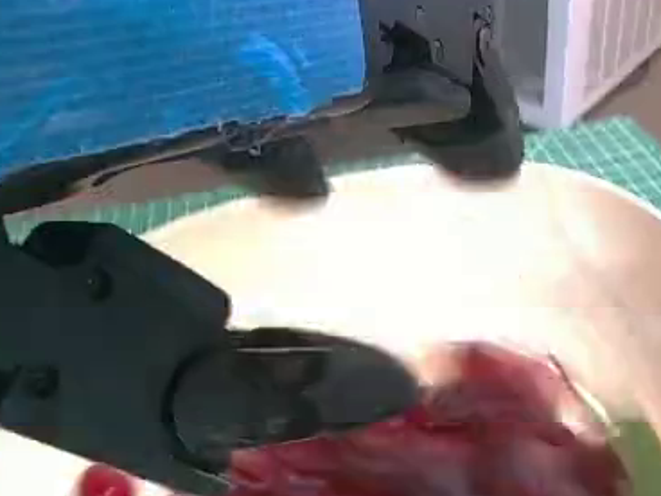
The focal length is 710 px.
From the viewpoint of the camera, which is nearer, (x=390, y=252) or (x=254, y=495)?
(x=254, y=495)

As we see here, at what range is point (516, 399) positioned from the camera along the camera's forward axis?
0.626 ft

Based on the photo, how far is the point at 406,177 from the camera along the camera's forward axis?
0.945 feet

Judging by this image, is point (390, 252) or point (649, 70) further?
point (649, 70)

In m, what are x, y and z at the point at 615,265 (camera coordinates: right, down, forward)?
(0.107, 0.006, 0.257)

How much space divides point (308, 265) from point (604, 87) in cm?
183.3

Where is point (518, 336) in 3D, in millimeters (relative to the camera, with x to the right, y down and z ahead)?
(73, 35, 269)

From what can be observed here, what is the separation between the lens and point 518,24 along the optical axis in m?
1.70

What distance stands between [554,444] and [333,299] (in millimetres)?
130

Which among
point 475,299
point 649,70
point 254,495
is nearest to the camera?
point 254,495

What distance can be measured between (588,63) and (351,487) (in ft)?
5.91

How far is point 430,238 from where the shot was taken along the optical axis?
0.956 ft

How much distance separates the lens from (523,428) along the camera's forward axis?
7.30 inches

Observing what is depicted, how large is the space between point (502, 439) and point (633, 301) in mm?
98

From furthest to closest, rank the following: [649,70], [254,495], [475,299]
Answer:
[649,70] > [475,299] > [254,495]

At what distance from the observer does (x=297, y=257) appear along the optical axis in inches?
11.53

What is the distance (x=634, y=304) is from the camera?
249mm

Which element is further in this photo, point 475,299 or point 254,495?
point 475,299

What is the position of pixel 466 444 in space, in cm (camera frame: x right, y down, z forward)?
(3.6, 5.2, 18.5)

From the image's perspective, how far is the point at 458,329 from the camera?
0.913ft

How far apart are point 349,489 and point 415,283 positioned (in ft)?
0.39

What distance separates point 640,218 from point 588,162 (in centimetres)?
15.5

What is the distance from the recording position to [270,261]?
0.29 meters
